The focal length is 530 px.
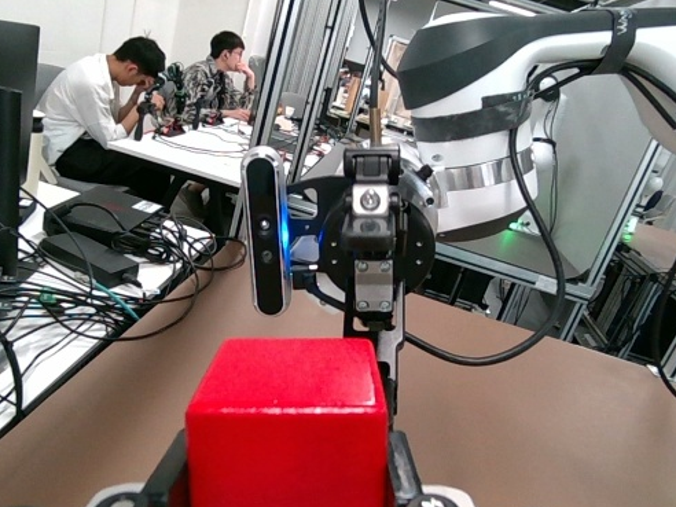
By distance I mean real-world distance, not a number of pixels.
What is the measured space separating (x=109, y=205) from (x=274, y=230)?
1.068 meters

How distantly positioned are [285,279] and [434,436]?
1.976 ft

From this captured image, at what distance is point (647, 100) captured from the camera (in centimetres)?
47.1

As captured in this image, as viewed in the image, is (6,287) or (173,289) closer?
(6,287)

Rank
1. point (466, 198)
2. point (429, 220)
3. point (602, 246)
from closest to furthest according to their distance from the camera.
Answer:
point (429, 220), point (466, 198), point (602, 246)

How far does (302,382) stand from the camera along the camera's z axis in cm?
14.0

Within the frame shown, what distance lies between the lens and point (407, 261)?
0.395 metres

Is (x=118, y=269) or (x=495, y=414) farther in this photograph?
(x=118, y=269)

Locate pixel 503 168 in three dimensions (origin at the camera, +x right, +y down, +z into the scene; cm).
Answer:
(13.6, -7.0, 44.2)

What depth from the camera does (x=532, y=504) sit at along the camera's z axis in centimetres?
77.7

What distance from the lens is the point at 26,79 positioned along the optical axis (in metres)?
1.015

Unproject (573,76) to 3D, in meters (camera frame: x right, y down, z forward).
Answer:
(0.204, -0.153, 0.465)

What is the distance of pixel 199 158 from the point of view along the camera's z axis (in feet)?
8.049

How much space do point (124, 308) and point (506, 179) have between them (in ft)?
2.467

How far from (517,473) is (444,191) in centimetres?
58.6

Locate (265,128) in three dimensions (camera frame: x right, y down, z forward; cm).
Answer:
(-18.8, -32.4, 137.9)

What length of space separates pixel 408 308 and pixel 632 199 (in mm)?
1213

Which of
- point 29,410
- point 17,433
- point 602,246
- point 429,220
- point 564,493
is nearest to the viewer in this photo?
point 429,220

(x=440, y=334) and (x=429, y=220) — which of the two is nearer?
(x=429, y=220)

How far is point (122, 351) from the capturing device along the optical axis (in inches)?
33.34

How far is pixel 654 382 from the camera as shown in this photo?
4.404 ft

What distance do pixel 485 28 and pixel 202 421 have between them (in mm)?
394

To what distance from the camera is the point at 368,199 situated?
1.164 ft
